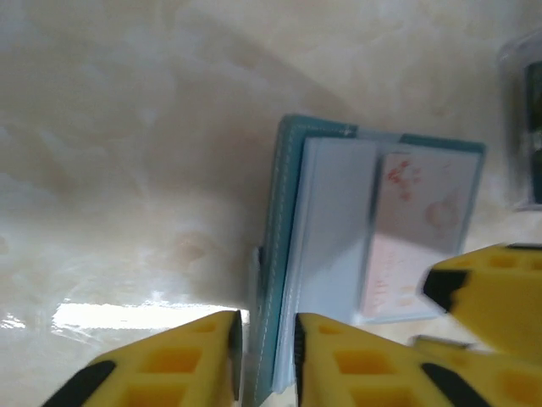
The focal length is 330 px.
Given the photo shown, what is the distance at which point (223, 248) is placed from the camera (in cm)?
14.4

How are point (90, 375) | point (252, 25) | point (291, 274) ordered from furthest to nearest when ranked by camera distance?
point (252, 25)
point (291, 274)
point (90, 375)

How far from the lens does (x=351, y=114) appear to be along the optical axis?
0.154 metres

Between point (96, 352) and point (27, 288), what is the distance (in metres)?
0.037

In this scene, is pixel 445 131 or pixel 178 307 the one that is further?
pixel 445 131

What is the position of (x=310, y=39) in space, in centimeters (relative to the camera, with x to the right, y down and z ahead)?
(1.9, -6.9, 13.8)

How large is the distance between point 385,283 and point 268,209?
0.075 metres

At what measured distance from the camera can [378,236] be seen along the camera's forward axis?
0.160 metres

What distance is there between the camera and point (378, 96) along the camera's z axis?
158mm

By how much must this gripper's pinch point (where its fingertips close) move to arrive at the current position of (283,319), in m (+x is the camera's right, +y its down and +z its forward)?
(0.005, 0.002, 0.014)

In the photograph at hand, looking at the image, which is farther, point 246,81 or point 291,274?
point 246,81

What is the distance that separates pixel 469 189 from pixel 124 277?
17.5 cm

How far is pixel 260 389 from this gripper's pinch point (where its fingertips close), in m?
0.032

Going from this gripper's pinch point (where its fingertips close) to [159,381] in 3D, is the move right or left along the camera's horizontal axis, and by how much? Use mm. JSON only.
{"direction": "left", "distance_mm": 19}

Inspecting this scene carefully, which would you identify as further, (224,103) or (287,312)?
(224,103)

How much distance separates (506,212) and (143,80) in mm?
234

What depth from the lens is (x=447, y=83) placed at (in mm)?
173

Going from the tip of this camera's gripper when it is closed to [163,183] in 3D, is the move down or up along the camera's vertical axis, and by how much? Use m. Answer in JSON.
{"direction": "up", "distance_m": 0.043}

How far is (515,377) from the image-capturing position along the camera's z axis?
8.6cm

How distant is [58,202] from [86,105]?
0.035 meters

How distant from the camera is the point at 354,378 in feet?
0.192

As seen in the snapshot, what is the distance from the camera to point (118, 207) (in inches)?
4.85

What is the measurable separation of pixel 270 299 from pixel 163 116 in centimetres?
7.6

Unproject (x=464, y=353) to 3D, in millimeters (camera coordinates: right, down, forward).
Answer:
(58, 42, 95)

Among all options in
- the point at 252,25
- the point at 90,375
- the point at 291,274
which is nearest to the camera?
the point at 90,375

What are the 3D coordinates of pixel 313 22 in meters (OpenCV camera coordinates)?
(0.020, -0.076, 0.137)

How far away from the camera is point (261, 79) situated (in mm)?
134
